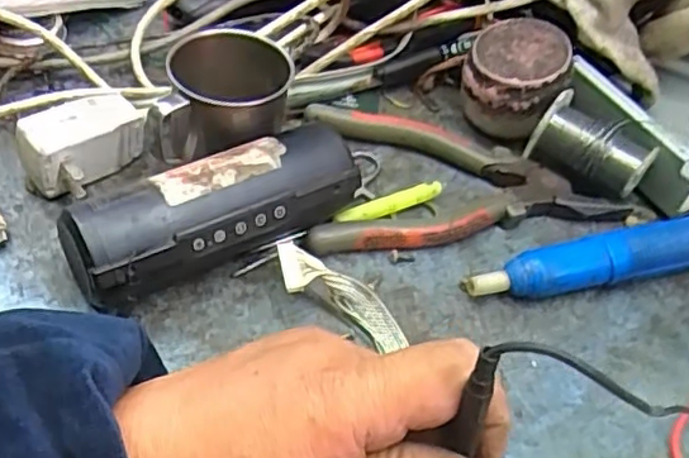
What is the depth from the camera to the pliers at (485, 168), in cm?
42.4
